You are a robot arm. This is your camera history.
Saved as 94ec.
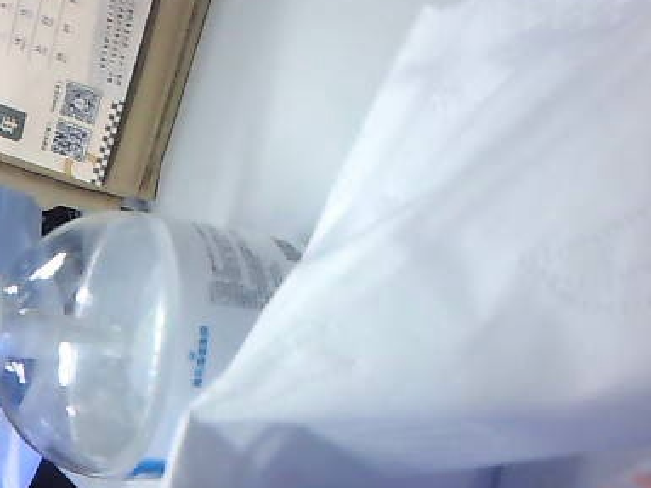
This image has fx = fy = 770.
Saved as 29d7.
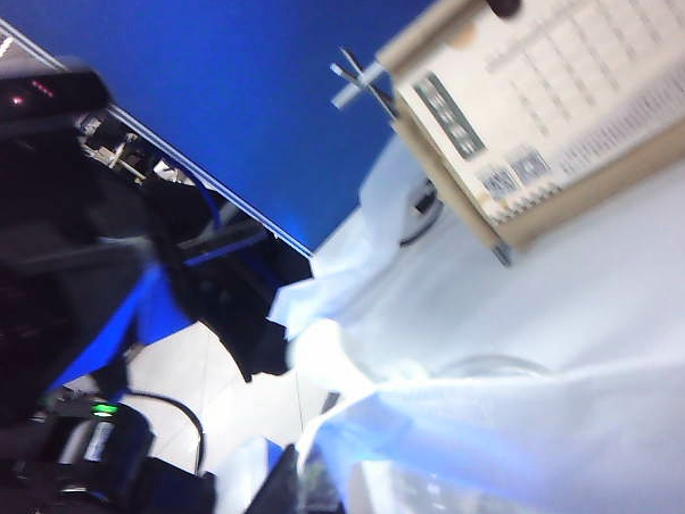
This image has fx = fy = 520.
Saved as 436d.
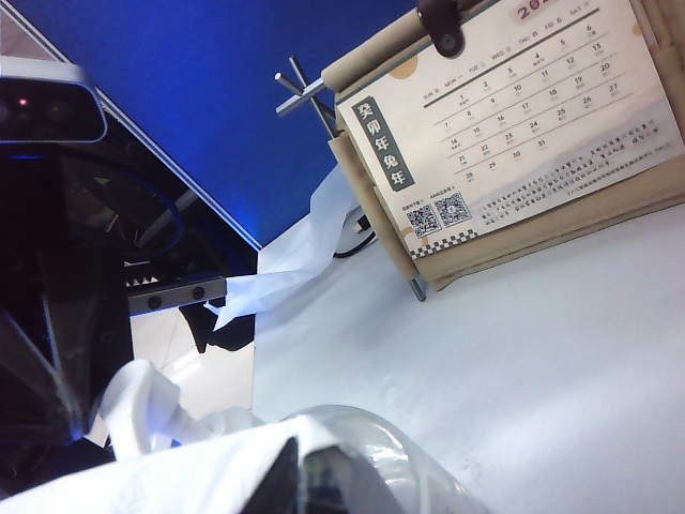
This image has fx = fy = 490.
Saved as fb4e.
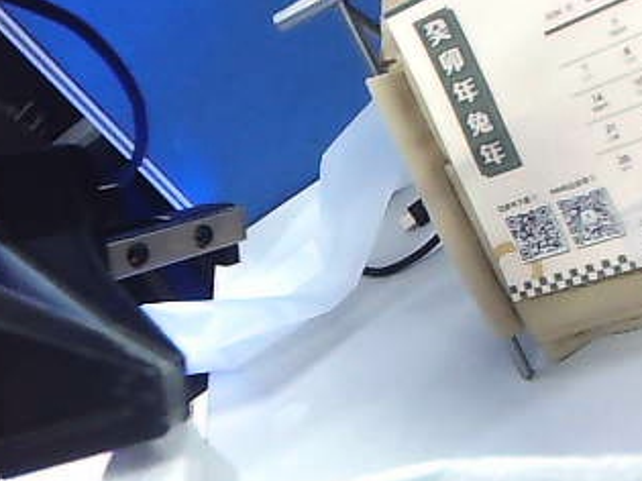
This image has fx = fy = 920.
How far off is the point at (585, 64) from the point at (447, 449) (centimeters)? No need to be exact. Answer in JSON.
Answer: {"estimate_cm": 15}
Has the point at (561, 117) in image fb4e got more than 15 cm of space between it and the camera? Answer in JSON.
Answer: {"estimate": true}
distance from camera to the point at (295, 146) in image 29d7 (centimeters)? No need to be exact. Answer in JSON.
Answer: {"estimate_cm": 53}
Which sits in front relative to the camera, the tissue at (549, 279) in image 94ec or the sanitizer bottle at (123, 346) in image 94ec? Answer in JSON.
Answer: {"estimate": "tissue"}
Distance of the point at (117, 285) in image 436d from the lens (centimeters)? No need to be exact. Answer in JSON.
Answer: {"estimate_cm": 20}
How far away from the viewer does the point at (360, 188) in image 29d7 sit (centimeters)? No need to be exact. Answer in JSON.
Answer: {"estimate_cm": 56}
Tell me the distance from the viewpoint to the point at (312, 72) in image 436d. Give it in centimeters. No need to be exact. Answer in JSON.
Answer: {"estimate_cm": 47}
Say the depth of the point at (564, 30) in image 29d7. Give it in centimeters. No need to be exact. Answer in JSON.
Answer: {"estimate_cm": 28}
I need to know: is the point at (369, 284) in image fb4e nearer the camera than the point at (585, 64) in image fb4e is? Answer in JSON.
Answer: {"estimate": false}
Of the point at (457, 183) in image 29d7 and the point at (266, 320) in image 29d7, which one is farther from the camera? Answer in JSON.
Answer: {"estimate": "point at (266, 320) in image 29d7"}
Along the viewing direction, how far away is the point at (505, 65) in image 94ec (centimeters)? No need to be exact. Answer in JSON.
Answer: {"estimate_cm": 21}
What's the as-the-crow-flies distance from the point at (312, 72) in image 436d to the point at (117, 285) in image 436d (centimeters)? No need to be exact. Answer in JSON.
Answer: {"estimate_cm": 34}
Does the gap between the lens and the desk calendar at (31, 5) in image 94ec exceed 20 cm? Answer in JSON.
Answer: {"estimate": true}
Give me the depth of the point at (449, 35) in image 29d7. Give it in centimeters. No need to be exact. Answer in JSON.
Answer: {"estimate_cm": 30}
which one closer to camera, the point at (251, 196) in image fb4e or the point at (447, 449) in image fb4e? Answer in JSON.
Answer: {"estimate": "point at (447, 449) in image fb4e"}
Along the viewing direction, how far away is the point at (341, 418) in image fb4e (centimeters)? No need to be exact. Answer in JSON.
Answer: {"estimate_cm": 40}
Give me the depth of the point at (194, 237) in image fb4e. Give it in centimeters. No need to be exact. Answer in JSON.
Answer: {"estimate_cm": 24}
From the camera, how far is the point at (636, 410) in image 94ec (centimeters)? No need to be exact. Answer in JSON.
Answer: {"estimate_cm": 16}
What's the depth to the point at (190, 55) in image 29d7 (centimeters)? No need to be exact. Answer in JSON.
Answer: {"estimate_cm": 47}
